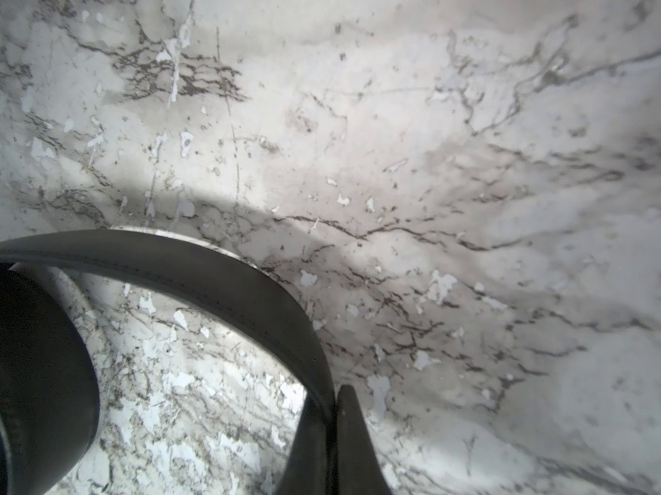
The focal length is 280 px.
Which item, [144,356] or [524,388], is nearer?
[524,388]

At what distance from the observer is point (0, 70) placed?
14.0 centimetres

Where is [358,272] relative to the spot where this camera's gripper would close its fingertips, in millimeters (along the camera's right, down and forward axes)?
(12, -41, 9)

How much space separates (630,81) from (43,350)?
0.786 ft

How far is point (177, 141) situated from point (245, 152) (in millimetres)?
33

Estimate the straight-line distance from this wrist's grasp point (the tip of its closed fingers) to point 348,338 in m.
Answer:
0.023

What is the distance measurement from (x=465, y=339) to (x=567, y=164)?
60 millimetres

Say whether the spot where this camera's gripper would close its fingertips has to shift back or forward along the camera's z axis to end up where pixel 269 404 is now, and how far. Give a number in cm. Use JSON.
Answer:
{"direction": "forward", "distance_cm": 2.3}

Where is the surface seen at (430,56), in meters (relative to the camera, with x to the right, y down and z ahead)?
(0.033, -0.059, 0.092)

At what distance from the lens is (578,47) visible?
82mm

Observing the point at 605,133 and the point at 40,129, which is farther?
the point at 40,129

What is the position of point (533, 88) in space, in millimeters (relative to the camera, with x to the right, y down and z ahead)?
(62, -45, 86)

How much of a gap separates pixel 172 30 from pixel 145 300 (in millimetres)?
112

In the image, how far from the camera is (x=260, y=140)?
0.109 meters

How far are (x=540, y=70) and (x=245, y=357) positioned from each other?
14.2cm

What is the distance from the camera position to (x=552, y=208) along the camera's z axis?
88mm

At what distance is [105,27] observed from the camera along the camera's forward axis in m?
0.122

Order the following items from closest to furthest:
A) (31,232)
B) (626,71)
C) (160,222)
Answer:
(626,71) < (160,222) < (31,232)

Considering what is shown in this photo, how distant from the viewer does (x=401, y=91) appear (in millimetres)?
95

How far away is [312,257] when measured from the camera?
10.8cm

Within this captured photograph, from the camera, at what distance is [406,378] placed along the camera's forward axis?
0.103 metres

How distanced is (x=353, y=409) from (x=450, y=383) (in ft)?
0.128

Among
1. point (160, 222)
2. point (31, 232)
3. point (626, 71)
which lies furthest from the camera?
point (31, 232)

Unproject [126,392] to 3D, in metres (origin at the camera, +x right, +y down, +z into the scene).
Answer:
(-0.104, 0.069, 0.139)

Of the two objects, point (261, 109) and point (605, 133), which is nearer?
point (605, 133)

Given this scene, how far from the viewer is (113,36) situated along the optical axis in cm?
12.1

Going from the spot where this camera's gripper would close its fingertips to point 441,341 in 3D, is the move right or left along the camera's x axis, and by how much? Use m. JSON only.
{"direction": "right", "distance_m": 0.041}
